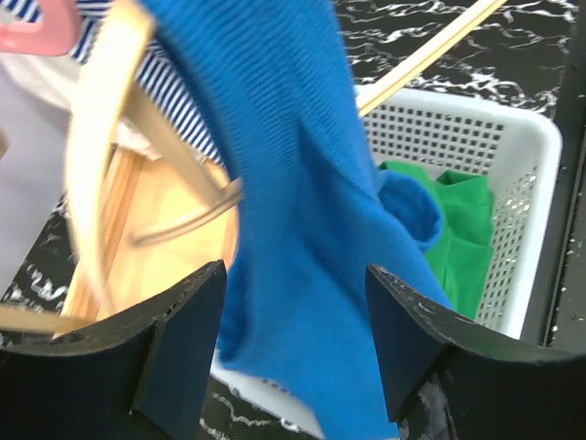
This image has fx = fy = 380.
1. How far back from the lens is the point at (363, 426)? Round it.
It's 28 cm away.
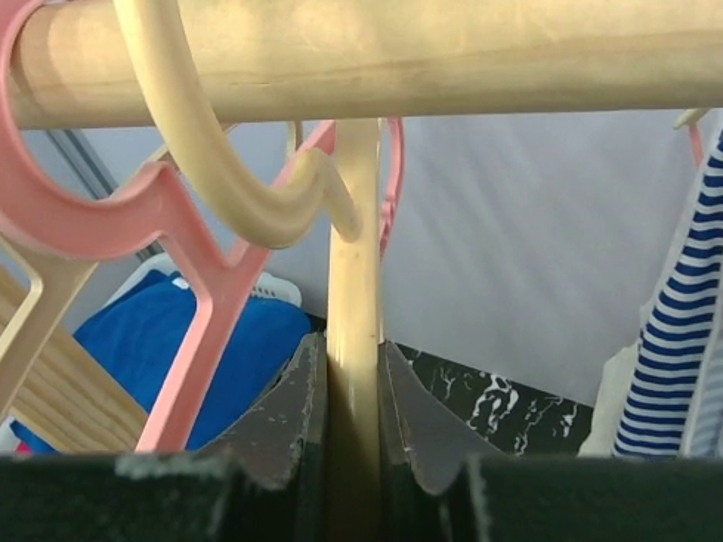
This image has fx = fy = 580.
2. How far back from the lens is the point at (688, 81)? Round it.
It's 9 cm away.
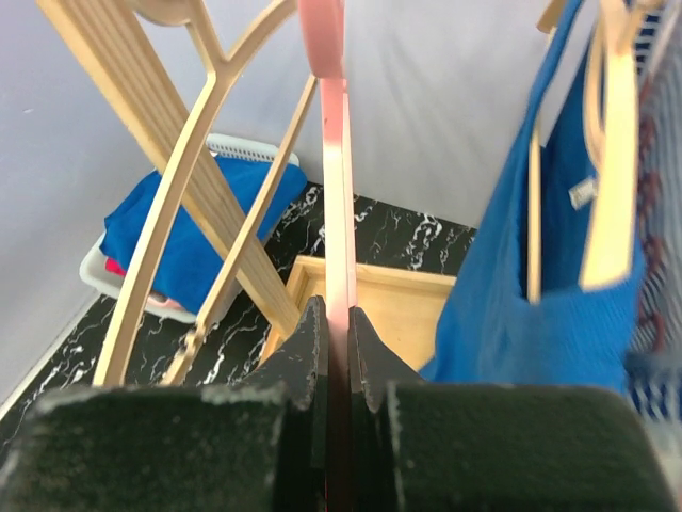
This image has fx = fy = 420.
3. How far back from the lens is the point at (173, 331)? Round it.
It's 71 cm away.
